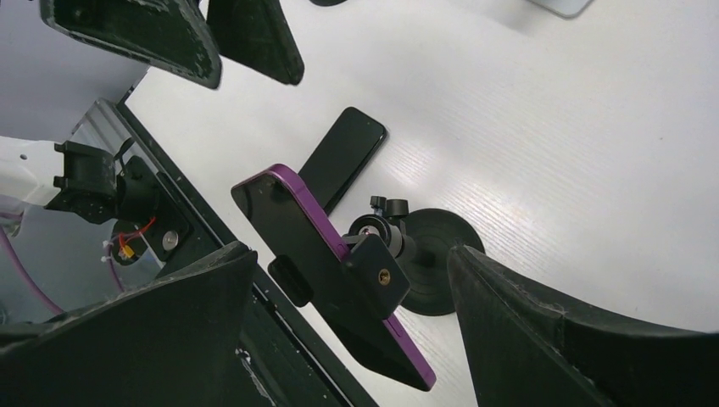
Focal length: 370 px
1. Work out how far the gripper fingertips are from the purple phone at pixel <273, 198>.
My estimate: 5.0 cm.
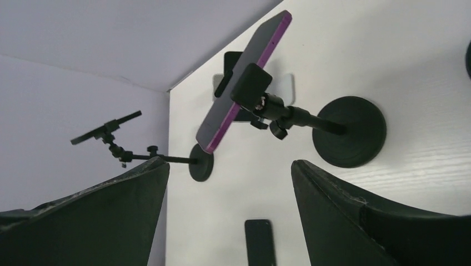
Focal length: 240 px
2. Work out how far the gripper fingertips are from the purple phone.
My estimate: 12.9 cm.
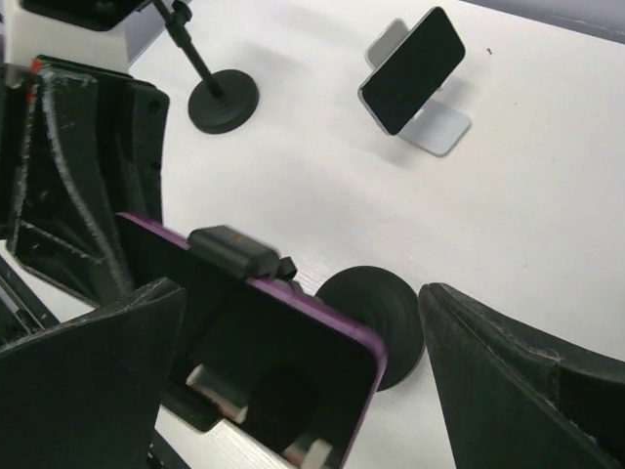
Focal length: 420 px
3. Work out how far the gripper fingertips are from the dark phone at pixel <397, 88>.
My estimate: 37.6 cm.
